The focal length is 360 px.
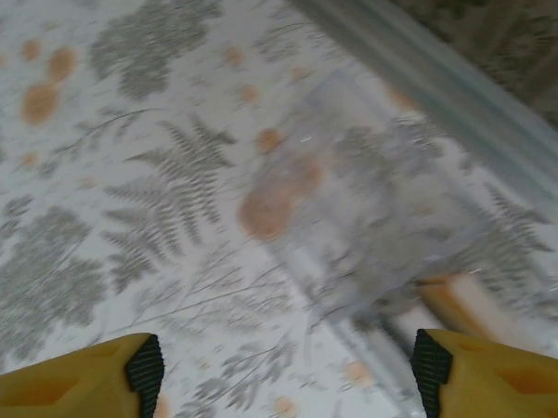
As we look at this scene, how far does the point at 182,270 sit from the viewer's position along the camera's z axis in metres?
0.285

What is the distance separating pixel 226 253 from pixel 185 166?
7.8cm

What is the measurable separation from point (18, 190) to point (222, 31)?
9.09 inches

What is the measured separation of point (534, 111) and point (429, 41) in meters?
0.088

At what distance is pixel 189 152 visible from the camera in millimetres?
295

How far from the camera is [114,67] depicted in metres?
0.319

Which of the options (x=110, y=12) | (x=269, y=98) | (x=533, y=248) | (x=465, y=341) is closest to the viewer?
(x=465, y=341)

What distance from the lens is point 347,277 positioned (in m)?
0.259

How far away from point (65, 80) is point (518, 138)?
0.375 metres

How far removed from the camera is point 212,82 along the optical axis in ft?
0.978

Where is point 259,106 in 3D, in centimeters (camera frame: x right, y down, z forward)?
(-1.5, -8.1, 28.7)

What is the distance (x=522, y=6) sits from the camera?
0.212m

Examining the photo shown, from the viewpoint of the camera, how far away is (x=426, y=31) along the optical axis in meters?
0.268

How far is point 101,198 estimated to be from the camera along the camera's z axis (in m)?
0.307

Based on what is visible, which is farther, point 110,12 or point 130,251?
point 110,12

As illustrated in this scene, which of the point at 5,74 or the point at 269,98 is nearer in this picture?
the point at 269,98

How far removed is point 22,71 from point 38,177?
10.6cm

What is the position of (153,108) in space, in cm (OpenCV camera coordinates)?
(-10.6, -8.5, 30.7)

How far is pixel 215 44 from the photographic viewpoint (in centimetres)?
30.1

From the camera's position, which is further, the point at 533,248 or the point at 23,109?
the point at 23,109

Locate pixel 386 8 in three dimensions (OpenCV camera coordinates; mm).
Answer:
(83, -154, 276)

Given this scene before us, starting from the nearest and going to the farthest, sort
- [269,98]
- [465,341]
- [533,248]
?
[465,341], [533,248], [269,98]

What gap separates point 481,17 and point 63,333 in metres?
0.394
